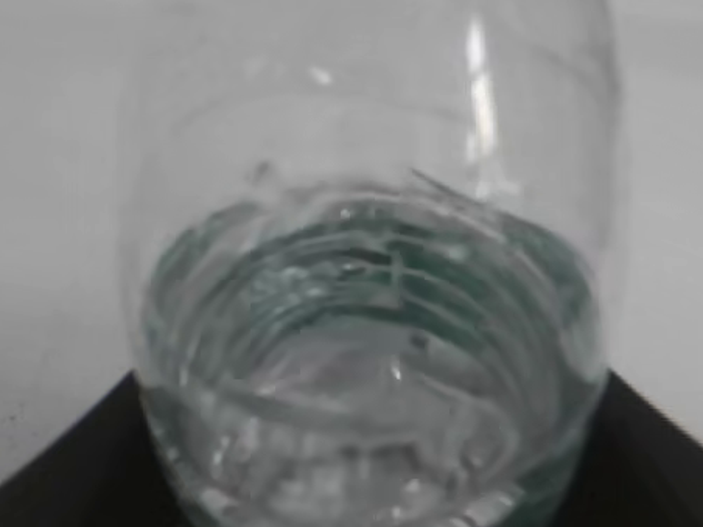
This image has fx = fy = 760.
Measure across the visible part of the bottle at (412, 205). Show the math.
Real span: about 17.1 cm
Endpoints: (123, 205), (615, 205)
Span in pixels = 615 - 123 = 492 px
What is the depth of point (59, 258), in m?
0.246
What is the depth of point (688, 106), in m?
0.310
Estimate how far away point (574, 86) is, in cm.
32.8
